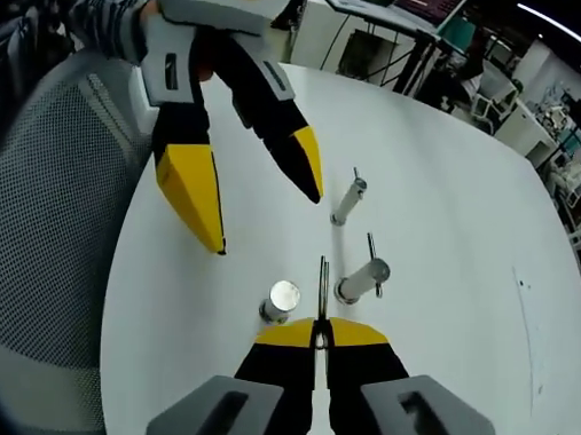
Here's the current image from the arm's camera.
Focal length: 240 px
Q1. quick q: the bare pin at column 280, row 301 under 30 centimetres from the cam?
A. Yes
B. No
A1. A

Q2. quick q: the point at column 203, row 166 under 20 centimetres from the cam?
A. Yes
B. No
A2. A

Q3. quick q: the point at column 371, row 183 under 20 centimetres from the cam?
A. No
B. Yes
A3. A

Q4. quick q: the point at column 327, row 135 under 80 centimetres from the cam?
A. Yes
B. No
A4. A

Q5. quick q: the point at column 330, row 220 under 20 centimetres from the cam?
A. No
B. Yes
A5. A

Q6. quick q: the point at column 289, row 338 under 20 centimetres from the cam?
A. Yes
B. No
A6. A

